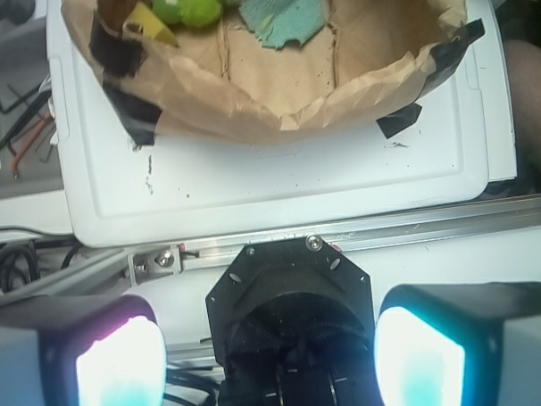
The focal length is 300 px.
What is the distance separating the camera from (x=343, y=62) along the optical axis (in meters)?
0.285

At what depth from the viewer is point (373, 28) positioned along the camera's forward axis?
0.280 m

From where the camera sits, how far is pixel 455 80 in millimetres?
291

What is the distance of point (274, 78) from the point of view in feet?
0.929

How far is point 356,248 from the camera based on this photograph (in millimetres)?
296

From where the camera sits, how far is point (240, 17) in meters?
0.275

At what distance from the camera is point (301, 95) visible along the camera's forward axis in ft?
0.939

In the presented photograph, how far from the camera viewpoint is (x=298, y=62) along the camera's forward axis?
284mm

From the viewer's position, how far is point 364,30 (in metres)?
0.280
